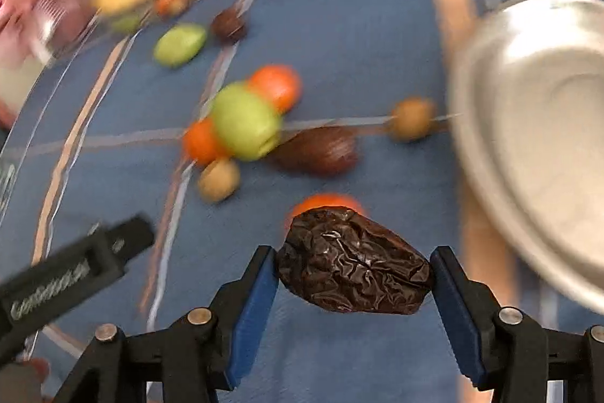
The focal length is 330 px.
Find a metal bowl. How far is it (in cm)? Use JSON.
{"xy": [600, 147], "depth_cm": 16.5}
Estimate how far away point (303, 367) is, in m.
0.148
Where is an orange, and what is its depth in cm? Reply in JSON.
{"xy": [276, 82], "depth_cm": 21.3}
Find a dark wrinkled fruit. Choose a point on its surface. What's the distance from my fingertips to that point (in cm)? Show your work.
Where the fingertips would meet: at (353, 259), depth ≈ 12.9 cm
Dark wrinkled fruit: at (339, 260), depth ≈ 10.0 cm
Forward = object depth − fingertip depth = 10.0 − 12.9 = -2.9 cm
Right of the fingertips ≈ -0.5 cm
Down from the fingertips ≈ -0.8 cm
Straight-line distance = √(forward² + right² + down²) = √((-2.9)² + (-0.5)² + (-0.8)²) = 3.0 cm
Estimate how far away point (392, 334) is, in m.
0.149
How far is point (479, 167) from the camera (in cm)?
14.7
